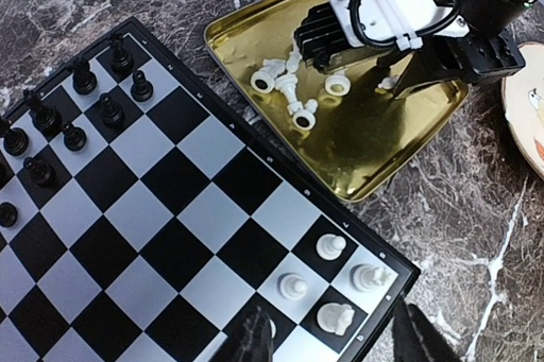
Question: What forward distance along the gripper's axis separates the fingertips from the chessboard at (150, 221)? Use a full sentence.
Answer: Counting only the direction the gripper points, the chessboard at (150, 221) is ahead of the jaw tips by 9.1 centimeters.

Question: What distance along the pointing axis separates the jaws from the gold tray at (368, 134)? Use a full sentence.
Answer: Depth-wise, along the approach, the gold tray at (368, 134) lies in front of the fingers by 18.8 centimeters.

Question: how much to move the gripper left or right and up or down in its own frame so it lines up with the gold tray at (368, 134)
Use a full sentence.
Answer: The alignment correction needed for the gold tray at (368, 134) in gripper coordinates is 3.0 centimeters right and 2.8 centimeters down.

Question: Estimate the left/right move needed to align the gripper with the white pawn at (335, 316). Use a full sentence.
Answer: The lateral shift required before the jaws line up with the white pawn at (335, 316) is 0.3 centimeters right.

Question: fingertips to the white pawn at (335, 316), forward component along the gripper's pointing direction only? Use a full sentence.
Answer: Along the tool axis, the white pawn at (335, 316) sits beyond the tool tip by 6.4 centimeters.

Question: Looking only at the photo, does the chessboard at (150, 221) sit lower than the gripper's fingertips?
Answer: No.

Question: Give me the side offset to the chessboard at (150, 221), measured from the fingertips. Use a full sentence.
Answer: To line the gripper up with the chessboard at (150, 221), it needs to move 10.5 centimeters left.

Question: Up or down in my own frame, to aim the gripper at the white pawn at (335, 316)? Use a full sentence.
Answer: In the tool frame, pointing straight at the white pawn at (335, 316) requires the gripper to move down.

